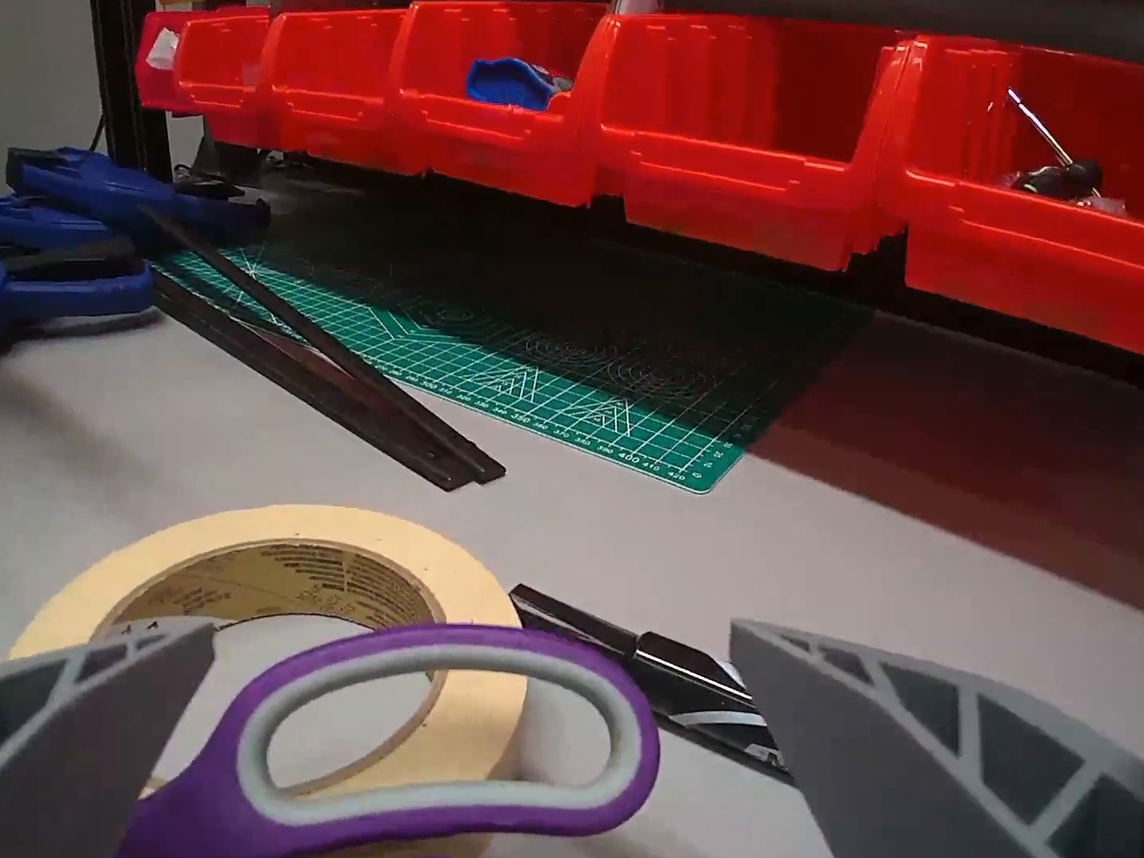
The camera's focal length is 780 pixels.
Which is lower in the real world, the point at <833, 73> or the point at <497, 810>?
the point at <497, 810>
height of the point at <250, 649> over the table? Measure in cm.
0.0 centimeters
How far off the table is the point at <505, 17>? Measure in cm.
15.2 centimeters
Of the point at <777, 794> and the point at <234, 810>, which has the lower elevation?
the point at <777, 794>
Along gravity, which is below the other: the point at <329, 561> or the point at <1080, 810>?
the point at <329, 561>
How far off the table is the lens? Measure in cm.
14.8 centimeters
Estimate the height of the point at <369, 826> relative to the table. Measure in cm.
3.9 centimeters
